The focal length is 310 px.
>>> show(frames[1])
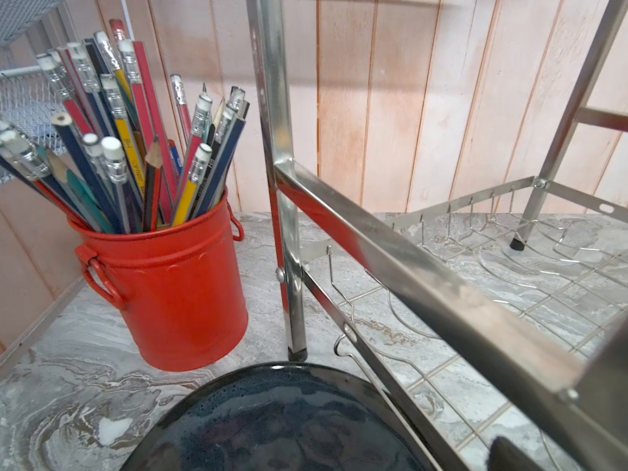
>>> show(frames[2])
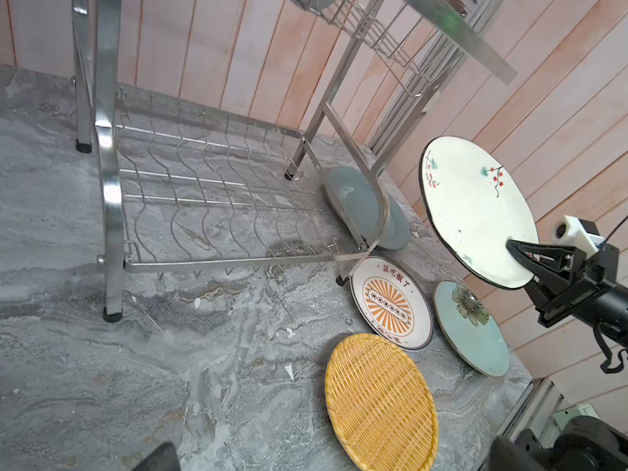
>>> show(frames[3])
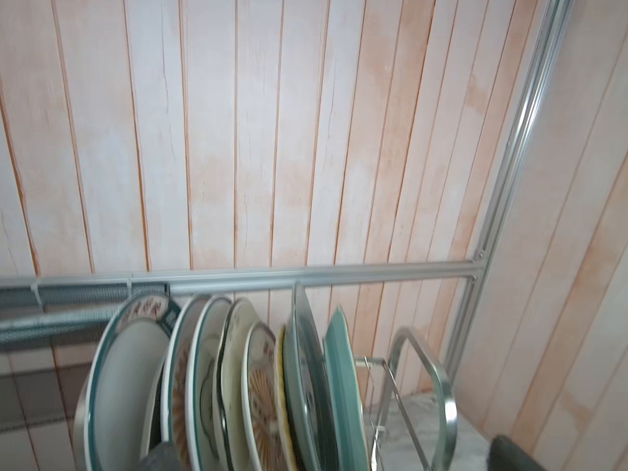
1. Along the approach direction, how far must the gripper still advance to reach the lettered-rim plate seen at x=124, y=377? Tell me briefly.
5.5 inches from the fingertips.
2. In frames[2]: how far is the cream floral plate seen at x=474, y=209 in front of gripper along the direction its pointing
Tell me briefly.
14.1 inches along the approach axis.
